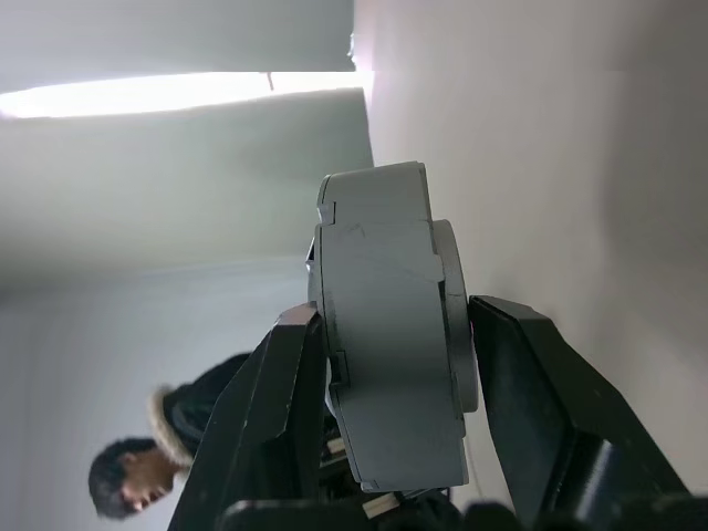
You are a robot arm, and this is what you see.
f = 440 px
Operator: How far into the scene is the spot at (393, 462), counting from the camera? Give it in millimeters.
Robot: Around 101 mm.
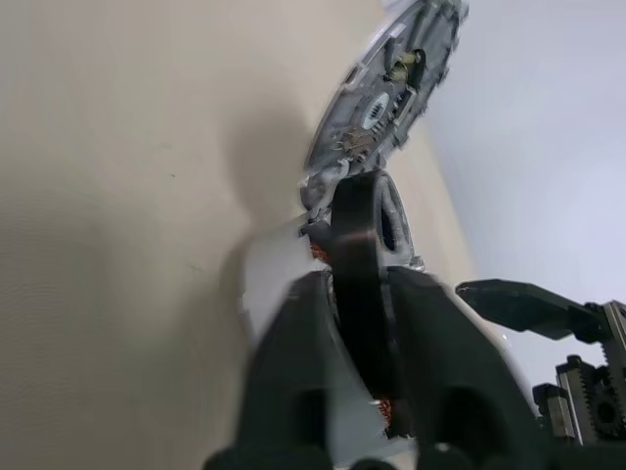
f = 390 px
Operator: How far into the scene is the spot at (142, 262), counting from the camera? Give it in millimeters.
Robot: Around 112 mm.
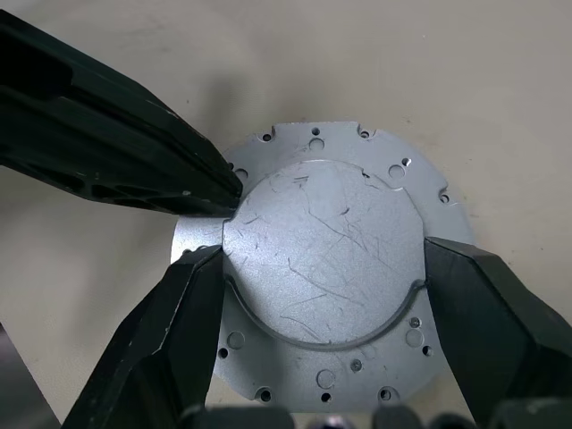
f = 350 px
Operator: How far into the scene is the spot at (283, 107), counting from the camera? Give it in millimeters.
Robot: Around 142 mm.
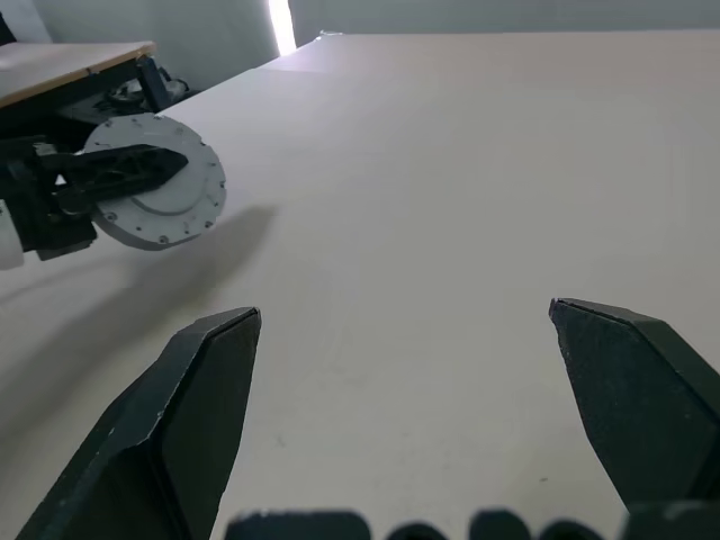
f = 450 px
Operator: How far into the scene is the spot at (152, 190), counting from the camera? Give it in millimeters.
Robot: Around 284 mm.
